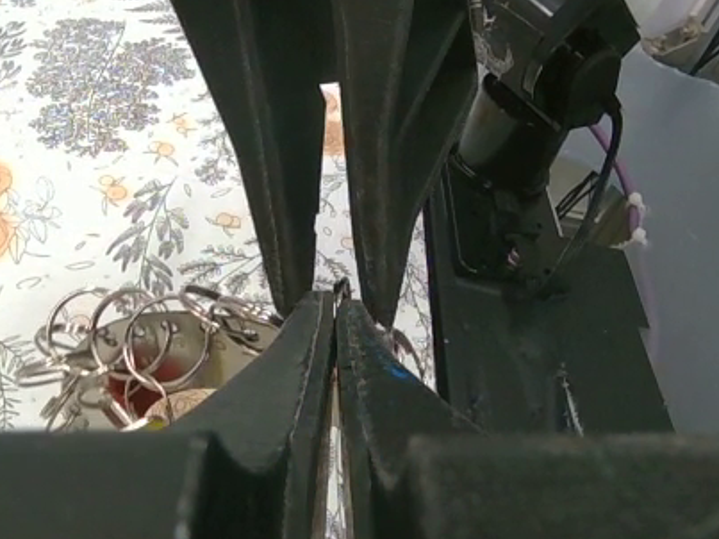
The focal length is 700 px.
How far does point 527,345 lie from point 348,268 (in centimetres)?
10.2

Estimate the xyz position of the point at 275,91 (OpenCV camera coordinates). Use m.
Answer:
(-0.019, -0.041, 0.157)

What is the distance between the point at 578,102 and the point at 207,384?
23.9cm

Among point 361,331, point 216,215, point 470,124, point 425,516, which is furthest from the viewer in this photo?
point 470,124

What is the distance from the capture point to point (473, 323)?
376mm

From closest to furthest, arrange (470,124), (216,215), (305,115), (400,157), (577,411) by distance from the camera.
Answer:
(400,157) < (305,115) < (577,411) < (216,215) < (470,124)

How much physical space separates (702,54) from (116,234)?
57.8 cm

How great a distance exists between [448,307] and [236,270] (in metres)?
0.115

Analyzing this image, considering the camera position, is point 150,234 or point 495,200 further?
point 495,200

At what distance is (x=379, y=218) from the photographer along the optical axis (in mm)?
147

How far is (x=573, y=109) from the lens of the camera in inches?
14.73

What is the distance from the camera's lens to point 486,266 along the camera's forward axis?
1.303 feet

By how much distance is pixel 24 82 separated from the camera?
0.418 metres

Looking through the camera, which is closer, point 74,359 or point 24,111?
point 74,359

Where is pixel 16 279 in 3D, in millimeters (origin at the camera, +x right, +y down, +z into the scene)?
(-159, 5, 320)

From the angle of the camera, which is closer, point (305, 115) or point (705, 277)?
point (305, 115)

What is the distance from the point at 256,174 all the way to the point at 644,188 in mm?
423

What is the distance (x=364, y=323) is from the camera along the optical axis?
12.3cm

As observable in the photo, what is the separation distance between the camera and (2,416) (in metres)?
0.276

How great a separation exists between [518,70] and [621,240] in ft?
0.488

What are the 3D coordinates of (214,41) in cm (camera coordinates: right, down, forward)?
(-3.1, -4.9, 14.6)

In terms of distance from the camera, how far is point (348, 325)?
0.123m

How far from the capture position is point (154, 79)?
45.2 cm
